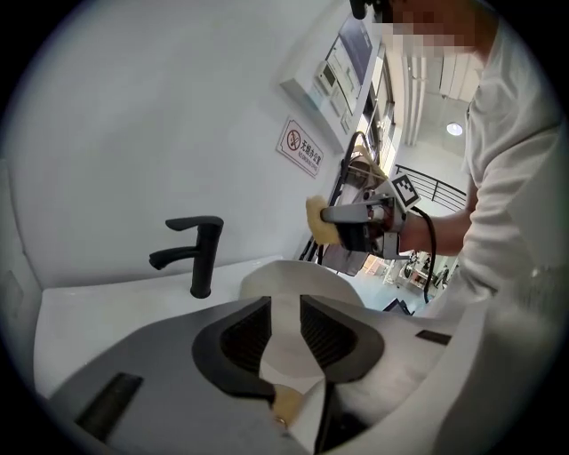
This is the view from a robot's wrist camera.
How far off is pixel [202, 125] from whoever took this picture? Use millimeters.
approx. 197 mm
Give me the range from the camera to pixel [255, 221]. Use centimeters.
approx. 41.1 cm
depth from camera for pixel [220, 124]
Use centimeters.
approx. 22.0 cm
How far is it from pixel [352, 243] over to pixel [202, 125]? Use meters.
approx. 0.375 m
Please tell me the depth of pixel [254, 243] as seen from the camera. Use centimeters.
approx. 44.6 cm
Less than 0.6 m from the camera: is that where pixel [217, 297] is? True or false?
true
